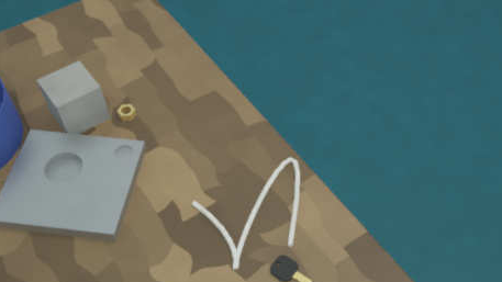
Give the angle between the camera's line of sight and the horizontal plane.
51 deg
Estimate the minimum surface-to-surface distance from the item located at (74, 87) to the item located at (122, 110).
1 cm
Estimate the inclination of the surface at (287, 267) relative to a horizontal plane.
0 deg
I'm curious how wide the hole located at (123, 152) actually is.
2 cm
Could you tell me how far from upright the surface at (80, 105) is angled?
0 deg
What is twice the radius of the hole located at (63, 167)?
4 cm
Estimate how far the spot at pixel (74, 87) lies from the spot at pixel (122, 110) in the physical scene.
6 cm
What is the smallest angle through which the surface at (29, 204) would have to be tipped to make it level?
0 deg
